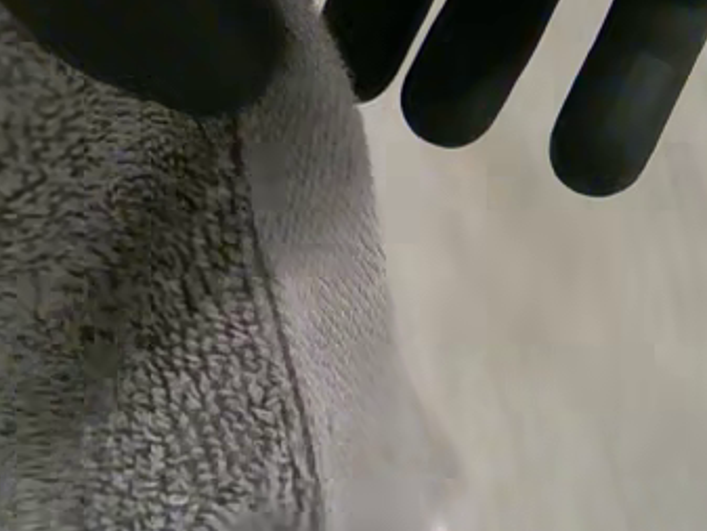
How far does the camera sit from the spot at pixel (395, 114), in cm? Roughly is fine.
About 58 cm from the camera.
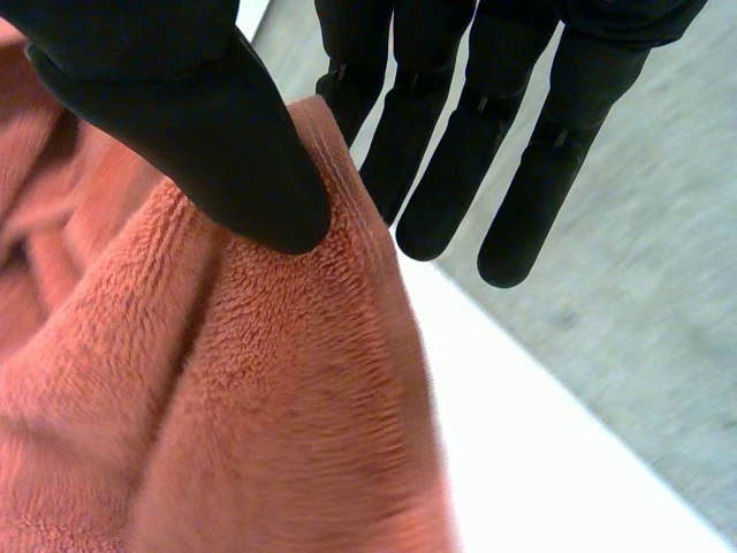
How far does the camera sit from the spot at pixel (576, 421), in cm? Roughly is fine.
About 54 cm from the camera.
